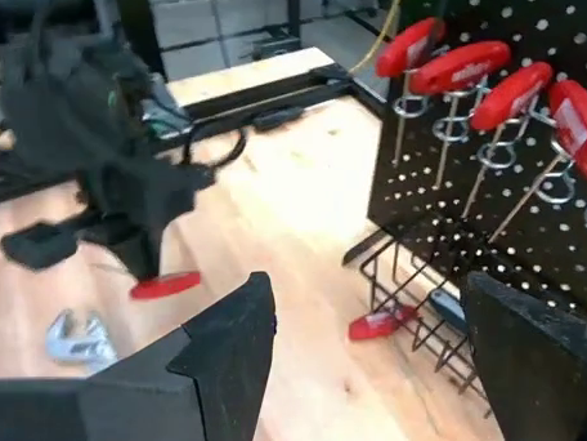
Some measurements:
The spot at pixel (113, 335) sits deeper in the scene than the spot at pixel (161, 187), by 10.4 cm.
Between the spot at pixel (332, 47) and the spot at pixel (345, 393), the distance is 251.9 cm.
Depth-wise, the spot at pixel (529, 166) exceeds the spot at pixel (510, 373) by 22.5 cm.
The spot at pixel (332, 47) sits 256.8 cm from the camera.
